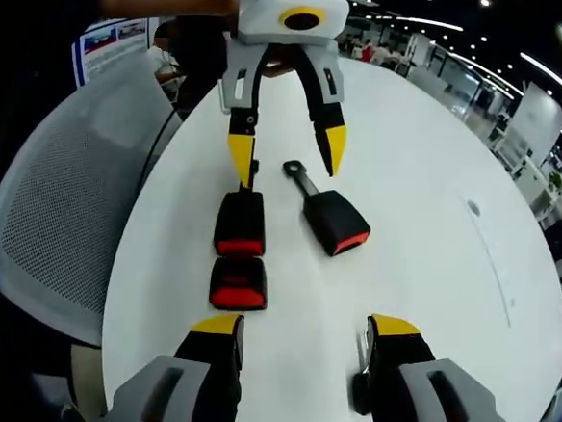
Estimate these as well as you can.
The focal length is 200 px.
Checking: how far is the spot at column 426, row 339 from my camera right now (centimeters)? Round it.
15cm.
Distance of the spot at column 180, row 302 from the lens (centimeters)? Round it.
17cm.
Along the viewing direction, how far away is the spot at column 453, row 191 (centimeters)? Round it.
31cm.
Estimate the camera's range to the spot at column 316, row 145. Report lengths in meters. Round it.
0.35m.
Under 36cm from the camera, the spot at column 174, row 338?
Yes.
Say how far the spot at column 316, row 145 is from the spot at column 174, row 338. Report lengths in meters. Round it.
0.35m.
